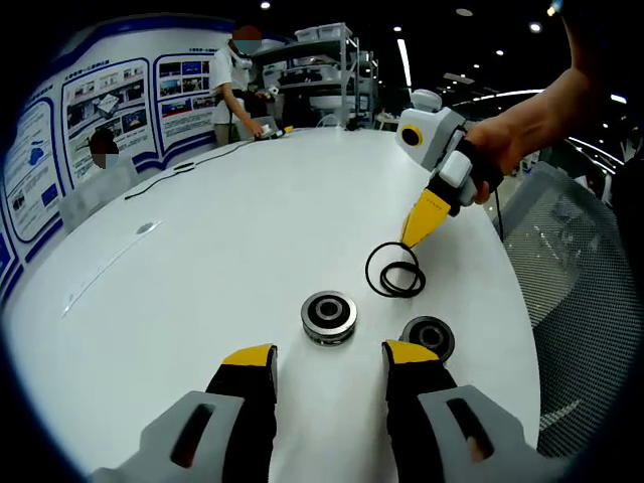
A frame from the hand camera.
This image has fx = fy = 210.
> What distance is the spot at (x=318, y=81) from the camera at (inches)?
69.8 inches
> Let me know the depth of the spot at (x=214, y=203). (in inches)
14.2 inches
> Tell me the distance between the camera and the spot at (x=201, y=188). (in inches)
17.5 inches
> From the camera's viewpoint, is the spot at (x=257, y=195) closer in than the spot at (x=487, y=315)?
no
> Not the pixel distance, the real one: how far is the spot at (x=318, y=81) from the spot at (x=454, y=221) (inches)?
90.4 inches
